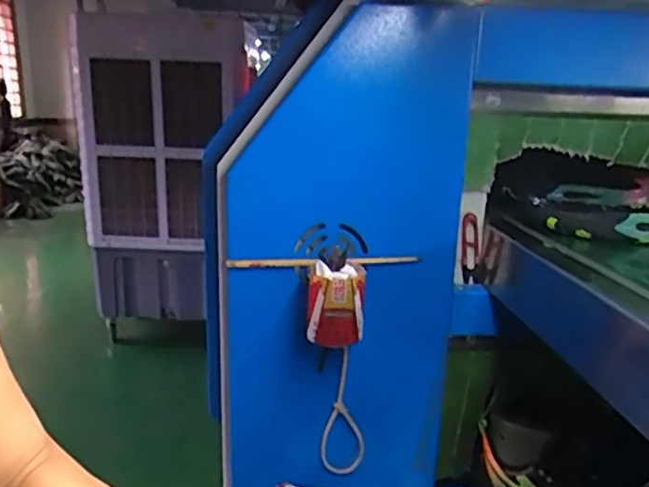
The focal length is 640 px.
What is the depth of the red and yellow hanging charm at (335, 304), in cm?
74.8
